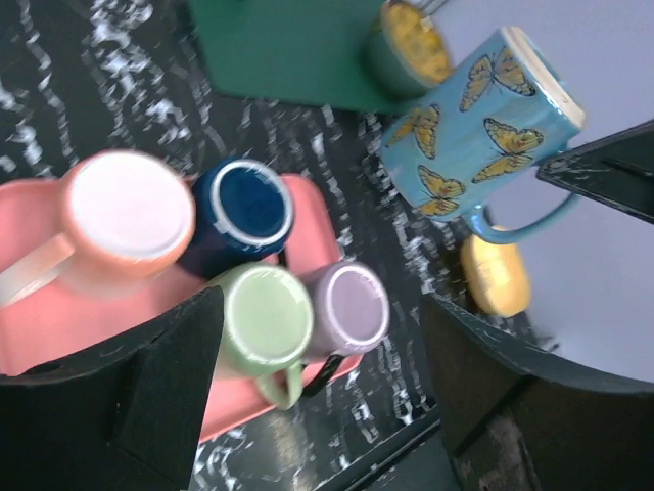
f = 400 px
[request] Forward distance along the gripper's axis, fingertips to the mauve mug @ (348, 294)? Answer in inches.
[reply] Around 4.4in forward.
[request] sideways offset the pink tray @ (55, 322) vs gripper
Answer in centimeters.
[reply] It comes to 19.0cm left.
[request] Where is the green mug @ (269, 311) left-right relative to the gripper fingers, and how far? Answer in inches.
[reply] I'd say 1.6in left.
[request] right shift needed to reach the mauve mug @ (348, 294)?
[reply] yes
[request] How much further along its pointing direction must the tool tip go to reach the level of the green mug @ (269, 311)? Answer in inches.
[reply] About 2.7in.
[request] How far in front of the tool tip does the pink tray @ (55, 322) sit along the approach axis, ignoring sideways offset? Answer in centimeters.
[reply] Around 5.7cm to go.
